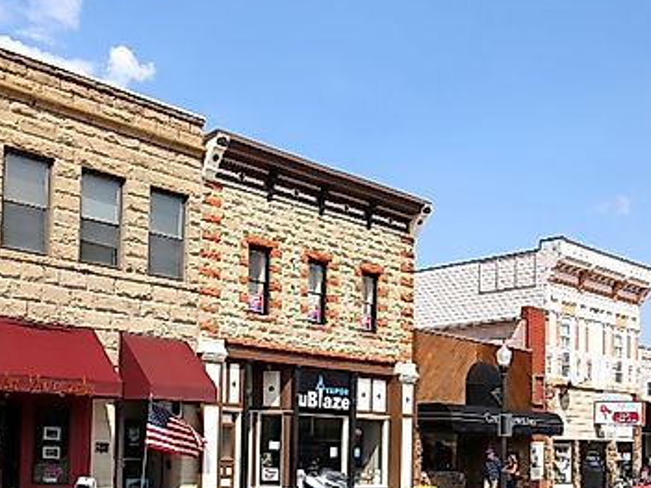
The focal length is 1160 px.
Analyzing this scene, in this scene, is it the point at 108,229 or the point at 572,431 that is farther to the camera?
the point at 572,431

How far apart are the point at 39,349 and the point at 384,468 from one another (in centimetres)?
1269

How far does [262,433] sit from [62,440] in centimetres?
623

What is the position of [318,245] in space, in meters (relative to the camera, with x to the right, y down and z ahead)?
(-0.19, 0.05, 28.46)

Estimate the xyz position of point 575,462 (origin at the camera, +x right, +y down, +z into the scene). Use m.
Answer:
(8.44, 7.39, 39.22)

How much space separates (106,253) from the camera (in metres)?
23.2

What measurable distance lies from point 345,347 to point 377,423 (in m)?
2.66

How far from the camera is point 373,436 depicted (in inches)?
1189

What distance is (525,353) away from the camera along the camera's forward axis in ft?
120

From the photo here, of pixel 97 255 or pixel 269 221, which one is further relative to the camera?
pixel 269 221

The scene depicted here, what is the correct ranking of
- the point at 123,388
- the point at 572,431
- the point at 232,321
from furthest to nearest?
the point at 572,431
the point at 232,321
the point at 123,388

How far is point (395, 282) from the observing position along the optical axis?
30754mm

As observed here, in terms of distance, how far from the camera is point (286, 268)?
27.5 metres

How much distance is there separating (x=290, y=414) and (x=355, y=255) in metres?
4.64

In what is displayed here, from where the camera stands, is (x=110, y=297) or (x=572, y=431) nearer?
(x=110, y=297)

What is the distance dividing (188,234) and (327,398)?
6.02m

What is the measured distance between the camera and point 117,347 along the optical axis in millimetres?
22614

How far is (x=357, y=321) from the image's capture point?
1160 inches

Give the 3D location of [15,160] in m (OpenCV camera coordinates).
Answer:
(-5.82, -1.56, 21.69)

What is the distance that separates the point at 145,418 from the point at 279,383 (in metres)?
4.34

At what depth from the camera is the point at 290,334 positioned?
2726 cm

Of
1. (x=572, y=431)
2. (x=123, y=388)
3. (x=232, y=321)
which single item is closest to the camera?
(x=123, y=388)

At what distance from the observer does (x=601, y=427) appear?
3988 cm
